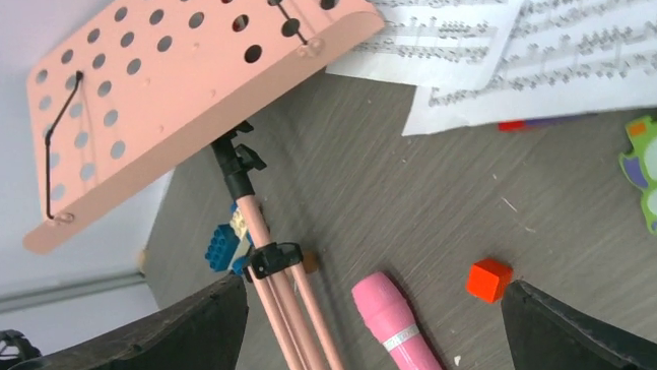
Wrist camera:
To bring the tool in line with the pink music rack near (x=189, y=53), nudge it left.
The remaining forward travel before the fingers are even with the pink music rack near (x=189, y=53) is 0.34 m.
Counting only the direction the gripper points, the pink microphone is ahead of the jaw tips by 0.13 m.
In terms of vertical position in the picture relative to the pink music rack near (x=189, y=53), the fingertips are further down.
